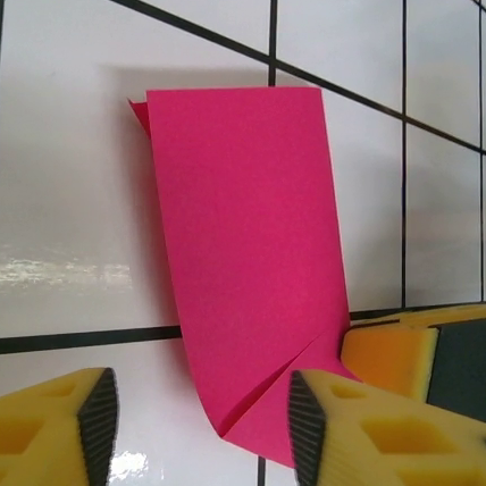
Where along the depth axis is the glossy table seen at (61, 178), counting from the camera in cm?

Roughly 12.1 centimetres.

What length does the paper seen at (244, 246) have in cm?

Maybe 13.2 centimetres.

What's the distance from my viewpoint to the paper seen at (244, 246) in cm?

Roughly 15.6 centimetres from the viewpoint.

